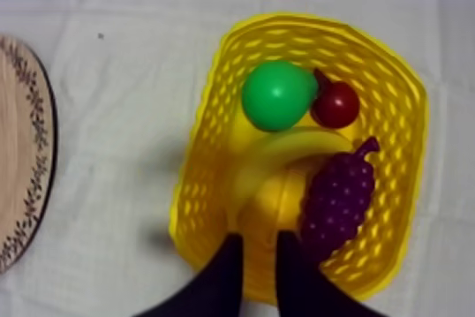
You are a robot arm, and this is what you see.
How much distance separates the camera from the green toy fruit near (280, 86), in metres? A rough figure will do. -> It's about 0.29 metres away.
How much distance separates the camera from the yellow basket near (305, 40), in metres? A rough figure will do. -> It's about 0.28 metres away.
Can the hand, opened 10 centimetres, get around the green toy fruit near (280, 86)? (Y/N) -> Y
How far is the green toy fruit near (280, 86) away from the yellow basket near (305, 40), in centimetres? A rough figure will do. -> It comes to 5 centimetres.
